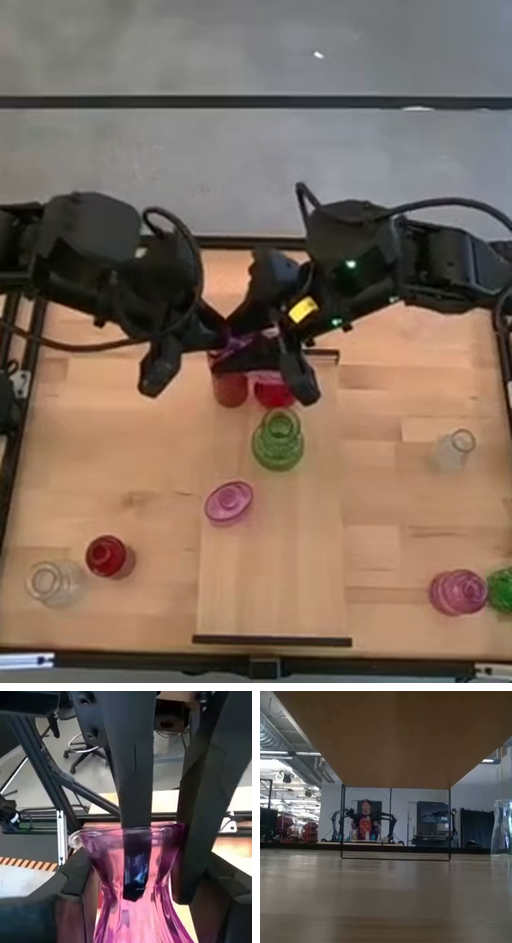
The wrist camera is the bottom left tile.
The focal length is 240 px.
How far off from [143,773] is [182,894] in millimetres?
49

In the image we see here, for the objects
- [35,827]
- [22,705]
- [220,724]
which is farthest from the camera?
[35,827]

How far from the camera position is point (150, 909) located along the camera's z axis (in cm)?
9.0

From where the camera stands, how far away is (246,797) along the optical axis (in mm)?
675

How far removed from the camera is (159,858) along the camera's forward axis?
0.270 ft

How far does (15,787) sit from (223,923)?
105.92 inches

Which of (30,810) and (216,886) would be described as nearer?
(216,886)

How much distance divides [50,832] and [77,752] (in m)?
1.877

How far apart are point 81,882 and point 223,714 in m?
0.063

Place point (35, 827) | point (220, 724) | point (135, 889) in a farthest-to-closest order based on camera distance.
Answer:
point (35, 827), point (135, 889), point (220, 724)

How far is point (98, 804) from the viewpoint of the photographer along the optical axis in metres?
0.613

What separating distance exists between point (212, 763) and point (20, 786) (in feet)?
8.716

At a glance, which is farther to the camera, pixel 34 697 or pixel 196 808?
pixel 34 697

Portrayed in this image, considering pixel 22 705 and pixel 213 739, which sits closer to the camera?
pixel 213 739

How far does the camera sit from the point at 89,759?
2530mm

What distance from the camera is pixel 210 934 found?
0.080 metres

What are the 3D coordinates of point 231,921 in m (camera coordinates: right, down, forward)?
(0.030, 0.029, 0.068)

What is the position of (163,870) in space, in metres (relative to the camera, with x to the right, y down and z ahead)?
(0.013, 0.019, 0.085)

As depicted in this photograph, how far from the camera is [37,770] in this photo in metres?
0.548

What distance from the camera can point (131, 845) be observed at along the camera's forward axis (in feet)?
0.258

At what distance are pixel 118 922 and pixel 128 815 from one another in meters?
0.043

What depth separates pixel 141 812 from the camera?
79 mm

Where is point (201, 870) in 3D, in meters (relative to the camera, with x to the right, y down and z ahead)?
(0.026, 0.018, 0.083)
